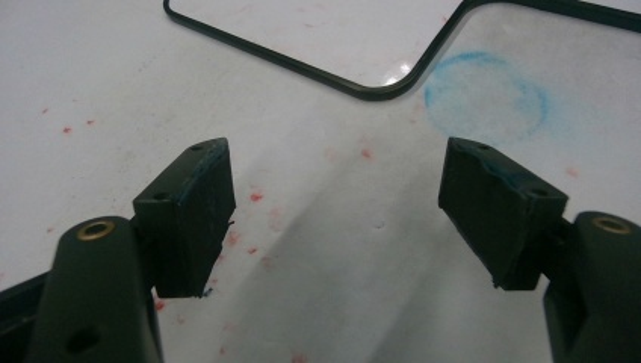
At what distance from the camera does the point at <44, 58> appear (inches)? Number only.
7.6
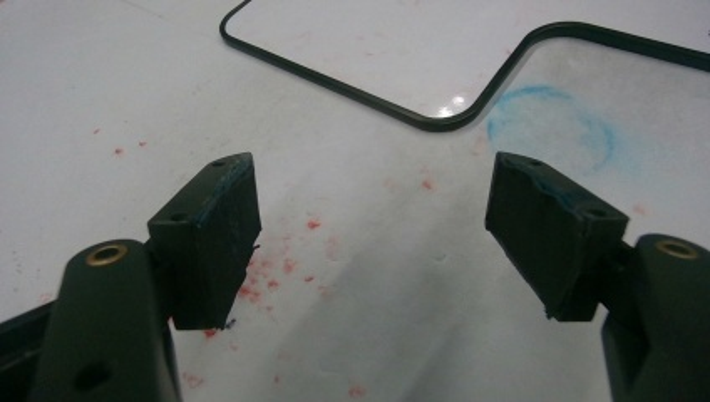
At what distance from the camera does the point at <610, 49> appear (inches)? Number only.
6.2
